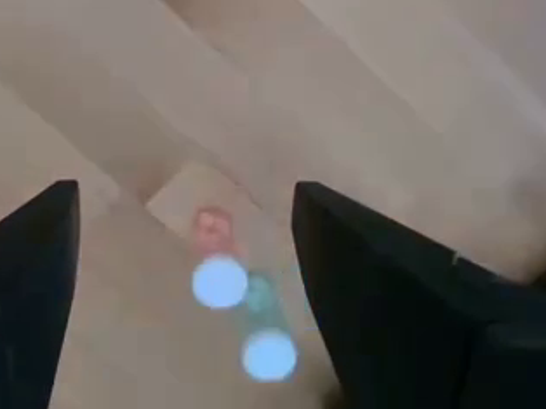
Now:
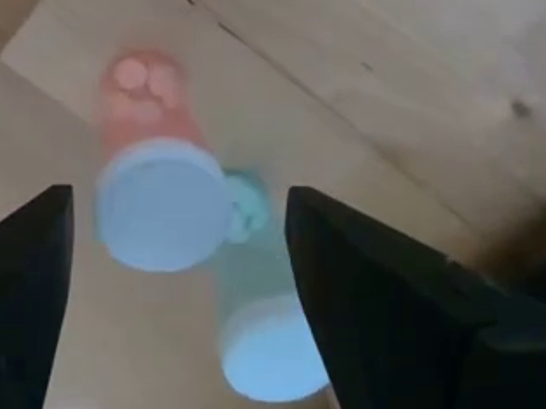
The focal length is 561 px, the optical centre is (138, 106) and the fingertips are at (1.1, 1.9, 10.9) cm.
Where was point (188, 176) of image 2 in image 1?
[231, 271]
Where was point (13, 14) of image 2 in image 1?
[154, 187]
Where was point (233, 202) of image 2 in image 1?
[253, 288]
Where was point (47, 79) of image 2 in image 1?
[166, 218]
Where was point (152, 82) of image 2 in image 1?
[216, 224]
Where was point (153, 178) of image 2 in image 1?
[219, 267]
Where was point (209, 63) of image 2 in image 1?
[244, 217]
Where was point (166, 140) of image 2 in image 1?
[222, 253]
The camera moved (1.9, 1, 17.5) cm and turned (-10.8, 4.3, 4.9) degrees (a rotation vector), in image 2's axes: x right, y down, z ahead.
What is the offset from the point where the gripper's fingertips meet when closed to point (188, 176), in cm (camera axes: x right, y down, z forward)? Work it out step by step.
Same point in image 1: (231, 271)
Lens distortion: small, but there's too little parallax to triangulate reliably
Estimated depth ≈ 10.5 cm
Right of the camera = (x - centre x) × depth / focal length = (188 - 138) × 10.5 / 561 = 0.9 cm
Down from the camera = (y - centre y) × depth / focal length = (176 - 106) × 10.5 / 561 = 1.3 cm
From the fingertips = (right, down, depth) - fingertips = (0.9, 1.3, 10.5) - (1.1, 1.9, 10.9) = (-0.2, -0.6, -0.4) cm
If I closed now, would that point be between the fingertips? yes
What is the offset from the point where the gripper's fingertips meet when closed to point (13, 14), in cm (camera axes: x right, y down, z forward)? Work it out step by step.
Same point in image 1: (154, 187)
Lens distortion: small
With the camera's turn undone = (154, 187) rotated by (10.8, -4.3, -4.9) degrees = (114, 81)
Shift in x = 114 - 13 = 101 px
Pixels from centre = 114 - 138 = -24 px
Depth = (focal length × move right - pixels from centre × move ahead) / shift = (561 × 1.9 - (-24) × 17.5) / 101 = (1065.9 - (-420)) / 101 = 1485.9 / 101 = 14.7 cm
Right of the camera = (x - centre x) × depth / focal length = (13 - 138) × 14.7 / 561 = -3.3 cm
Down from the camera = (y - centre y) × depth / focal length = (14 - 106) × 14.7 / 561 = -2.4 cm
From the fingertips = (right, down, depth) - fingertips = (-3.3, -2.4, 14.7) - (1.1, 1.9, 10.9) = (-4.4, -4.3, 3.8) cm
If I closed now, would that point be between the fingertips? no
